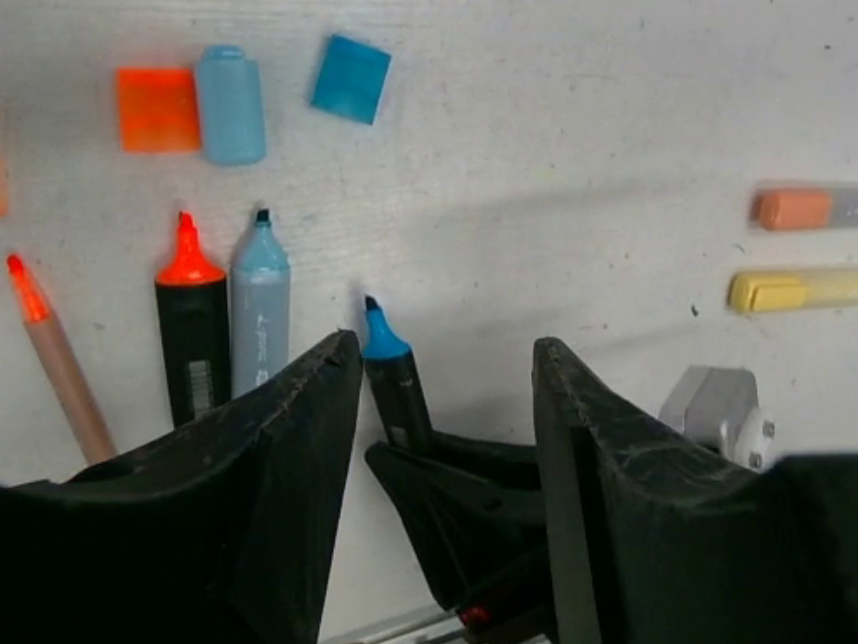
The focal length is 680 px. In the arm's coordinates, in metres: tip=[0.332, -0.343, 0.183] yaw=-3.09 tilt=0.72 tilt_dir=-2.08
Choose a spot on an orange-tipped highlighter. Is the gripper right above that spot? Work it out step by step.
Orange-tipped highlighter: at (42, 327)
Going straight down, the gripper lands at: (296, 212)
Error right in the image: about -0.101 m
Error up in the image: about -0.036 m
Image right, in the arm's axes = (cos(yaw), sin(yaw)) = (cos(-3.09), sin(-3.09)) = (-0.999, -0.052)
Image up, in the arm's axes = (-sin(yaw), cos(yaw)) = (0.052, -0.999)
Move = error right * image right + error up * image up = -0.101 * (-0.999, -0.052) + (-0.036) * (0.052, -0.999) = (0.099, 0.041) m
New position = tip + move = (0.332, -0.343) + (0.099, 0.041) = (0.431, -0.302) m
Distance to move = sqrt(0.099^2 + 0.041^2) = 0.107 m
Lined up (within 0.02 m)? 0.107 >= 0.02, so no
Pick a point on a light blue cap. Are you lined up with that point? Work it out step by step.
Light blue cap: at (228, 84)
Going straight down, the gripper lands at: (296, 212)
Error right in the image: about -0.025 m
Error up in the image: about 0.054 m
Image right, in the arm's axes = (cos(yaw), sin(yaw)) = (cos(-3.09), sin(-3.09)) = (-0.999, -0.052)
Image up, in the arm's axes = (-sin(yaw), cos(yaw)) = (0.052, -0.999)
Move = error right * image right + error up * image up = -0.025 * (-0.999, -0.052) + 0.054 * (0.052, -0.999) = (0.028, -0.053) m
New position = tip + move = (0.332, -0.343) + (0.028, -0.053) = (0.360, -0.396) m
Distance to move = sqrt(0.028^2 + (-0.053)^2) = 0.060 m
Lined up (within 0.02 m)? 0.060 >= 0.02, so no
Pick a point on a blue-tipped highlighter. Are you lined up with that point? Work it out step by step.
Blue-tipped highlighter: at (389, 361)
Going straight down, the gripper lands at: (296, 212)
Error right in the image: about 0.033 m
Error up in the image: about -0.067 m
Image right, in the arm's axes = (cos(yaw), sin(yaw)) = (cos(-3.09), sin(-3.09)) = (-0.999, -0.052)
Image up, in the arm's axes = (-sin(yaw), cos(yaw)) = (0.052, -0.999)
Move = error right * image right + error up * image up = 0.033 * (-0.999, -0.052) + (-0.067) * (0.052, -0.999) = (-0.036, 0.065) m
New position = tip + move = (0.332, -0.343) + (-0.036, 0.065) = (0.296, -0.278) m
Distance to move = sqrt((-0.036)^2 + 0.065^2) = 0.074 m
Lined up (within 0.02 m)? 0.074 >= 0.02, so no
